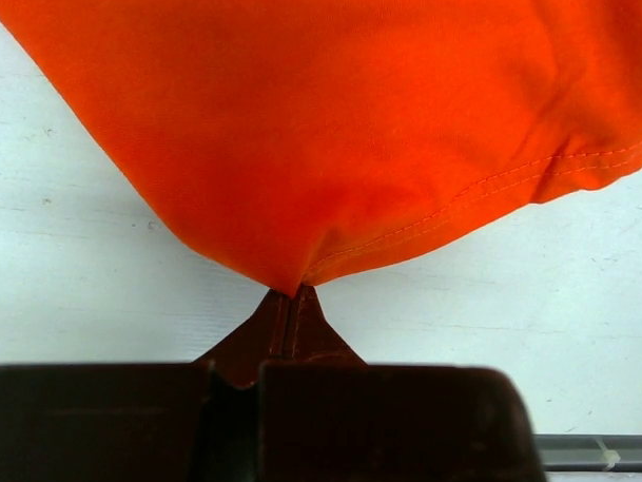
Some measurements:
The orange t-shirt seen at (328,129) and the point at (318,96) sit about eleven millimetres from each other.
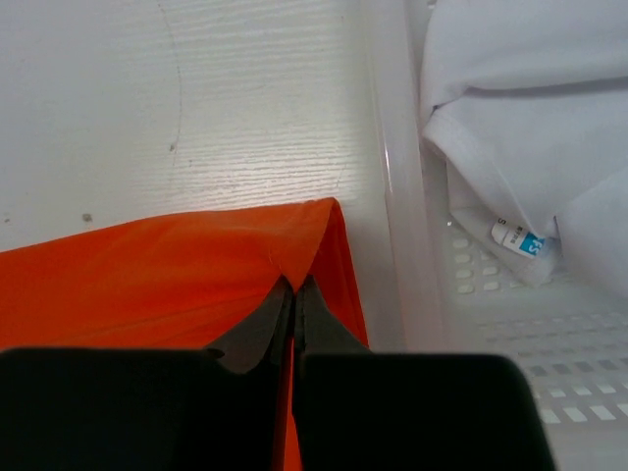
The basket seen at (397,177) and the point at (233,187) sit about one hundred thirty millimetres from each other.
